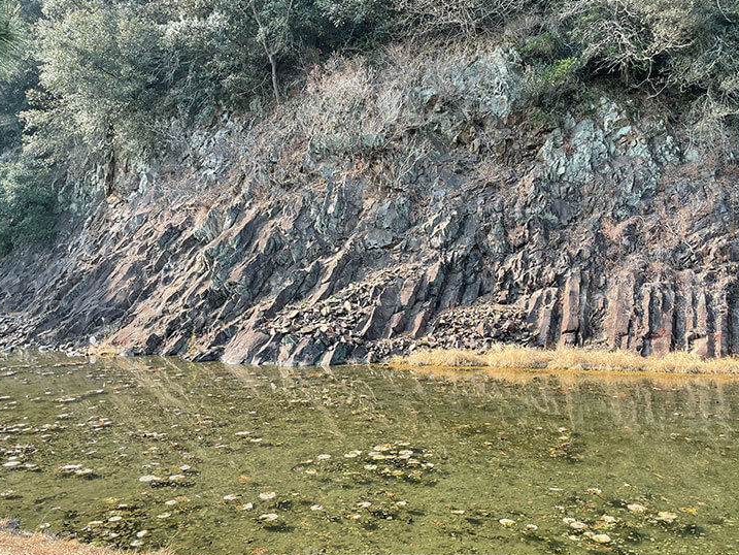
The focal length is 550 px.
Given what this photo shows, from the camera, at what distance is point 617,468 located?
6.57 meters

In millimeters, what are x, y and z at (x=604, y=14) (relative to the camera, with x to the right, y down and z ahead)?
(8235, -9189, 18883)

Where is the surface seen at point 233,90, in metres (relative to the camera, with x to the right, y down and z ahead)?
(-6.34, -8.74, 25.67)

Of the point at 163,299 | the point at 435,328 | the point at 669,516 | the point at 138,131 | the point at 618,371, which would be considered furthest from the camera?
the point at 138,131

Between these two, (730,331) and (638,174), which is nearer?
(730,331)

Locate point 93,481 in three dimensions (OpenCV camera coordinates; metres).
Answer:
(-3.29, 2.43, 6.63)

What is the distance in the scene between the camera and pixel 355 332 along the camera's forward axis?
1625 centimetres

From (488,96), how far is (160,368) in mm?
14496

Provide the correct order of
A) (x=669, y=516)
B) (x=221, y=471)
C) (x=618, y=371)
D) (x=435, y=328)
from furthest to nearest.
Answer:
(x=435, y=328), (x=618, y=371), (x=221, y=471), (x=669, y=516)

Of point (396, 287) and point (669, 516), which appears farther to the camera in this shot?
point (396, 287)

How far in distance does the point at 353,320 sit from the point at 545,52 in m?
12.2

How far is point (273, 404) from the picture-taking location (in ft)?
34.3

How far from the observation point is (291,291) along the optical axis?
18018 mm

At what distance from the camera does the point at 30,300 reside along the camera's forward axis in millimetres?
25016

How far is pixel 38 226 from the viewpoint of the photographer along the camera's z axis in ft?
94.0

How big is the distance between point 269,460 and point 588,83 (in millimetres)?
18102

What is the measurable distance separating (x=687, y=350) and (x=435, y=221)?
8.41 m

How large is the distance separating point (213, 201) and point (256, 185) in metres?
2.12

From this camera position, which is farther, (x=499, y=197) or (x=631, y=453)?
(x=499, y=197)

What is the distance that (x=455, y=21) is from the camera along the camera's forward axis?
21.4 metres

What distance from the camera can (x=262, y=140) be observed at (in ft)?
76.8

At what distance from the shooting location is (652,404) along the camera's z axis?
9.79 m

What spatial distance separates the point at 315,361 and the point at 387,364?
2.04m
